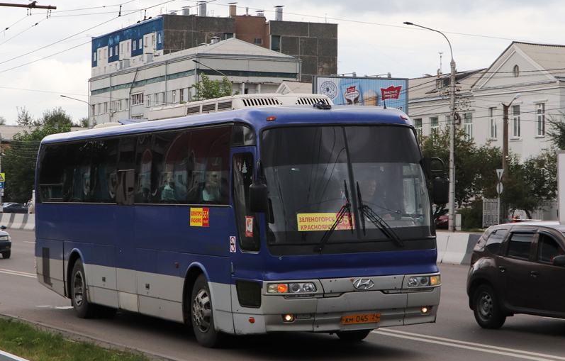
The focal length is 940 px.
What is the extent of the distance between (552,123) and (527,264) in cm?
3725

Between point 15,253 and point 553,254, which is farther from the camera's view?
point 15,253

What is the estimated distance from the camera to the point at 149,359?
34.8ft

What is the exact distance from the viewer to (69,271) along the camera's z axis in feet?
54.4

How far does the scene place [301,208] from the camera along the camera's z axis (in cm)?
1098

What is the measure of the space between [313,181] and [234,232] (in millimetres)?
1139

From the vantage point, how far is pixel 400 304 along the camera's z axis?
443 inches

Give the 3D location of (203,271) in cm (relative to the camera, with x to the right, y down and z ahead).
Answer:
(-101, 115, 1201)

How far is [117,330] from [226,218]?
3.80 metres

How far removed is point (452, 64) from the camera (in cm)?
4424

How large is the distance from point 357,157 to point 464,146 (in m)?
49.2

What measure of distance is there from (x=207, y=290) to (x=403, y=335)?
10.4ft

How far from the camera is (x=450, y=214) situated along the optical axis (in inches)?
1788

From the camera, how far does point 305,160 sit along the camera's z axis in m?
11.2

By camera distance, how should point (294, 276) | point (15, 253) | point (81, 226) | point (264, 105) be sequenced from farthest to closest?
1. point (15, 253)
2. point (81, 226)
3. point (264, 105)
4. point (294, 276)

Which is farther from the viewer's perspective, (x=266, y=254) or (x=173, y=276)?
(x=173, y=276)

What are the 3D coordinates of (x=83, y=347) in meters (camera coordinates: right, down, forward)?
(-2.32, 1.94, 11.08)

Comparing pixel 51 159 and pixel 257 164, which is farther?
pixel 51 159

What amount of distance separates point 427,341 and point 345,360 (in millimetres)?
1846

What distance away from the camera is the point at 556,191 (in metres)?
56.6

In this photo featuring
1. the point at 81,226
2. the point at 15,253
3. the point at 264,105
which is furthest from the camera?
the point at 15,253

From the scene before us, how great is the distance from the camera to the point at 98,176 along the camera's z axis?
15.4 meters

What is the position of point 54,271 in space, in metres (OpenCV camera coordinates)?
(-4.15, 1.66, 17.28)
